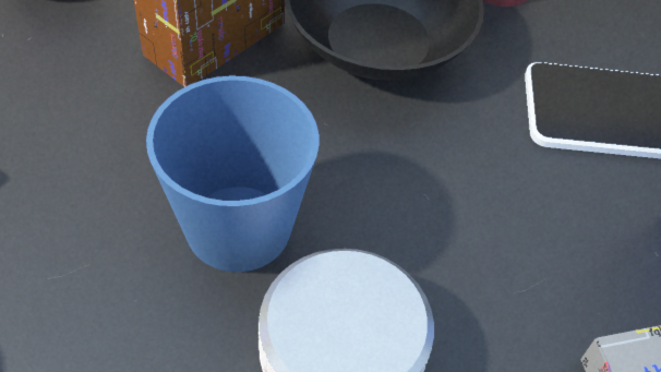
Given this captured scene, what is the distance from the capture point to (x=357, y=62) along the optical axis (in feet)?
1.628

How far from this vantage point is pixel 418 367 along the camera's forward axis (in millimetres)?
384

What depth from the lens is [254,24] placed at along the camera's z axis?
54.2 centimetres

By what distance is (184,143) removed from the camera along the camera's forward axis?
1.432 ft

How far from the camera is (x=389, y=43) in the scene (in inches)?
21.99

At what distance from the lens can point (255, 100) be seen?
435 millimetres

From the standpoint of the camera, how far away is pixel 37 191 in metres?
0.472

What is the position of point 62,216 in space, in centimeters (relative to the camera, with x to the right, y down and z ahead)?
(-14.7, 1.7, 46.3)

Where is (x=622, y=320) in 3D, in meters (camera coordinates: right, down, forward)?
(0.160, 0.073, 0.444)

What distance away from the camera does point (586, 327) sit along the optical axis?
0.439 m

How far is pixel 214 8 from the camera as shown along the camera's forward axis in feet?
1.640

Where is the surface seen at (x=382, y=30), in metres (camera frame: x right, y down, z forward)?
(0.035, -0.106, 0.566)
